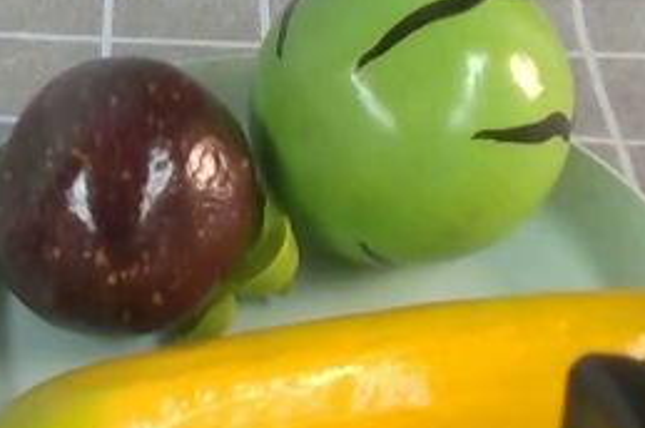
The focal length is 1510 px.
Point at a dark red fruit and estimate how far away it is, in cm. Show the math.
Location: (125, 200)
Opposite edges: (63, 324), (188, 75)
Size in pixels = sqrt((188 - 63)**2 + (324 - 75)**2) = 279 px
True size ~ 6.6 cm
Distance = focal length * true size / size in pixels = 1510 * 6.6 / 279 = 35.7 cm
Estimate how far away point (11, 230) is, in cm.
34.9
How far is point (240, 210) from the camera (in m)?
0.351
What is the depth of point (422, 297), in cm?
38.7
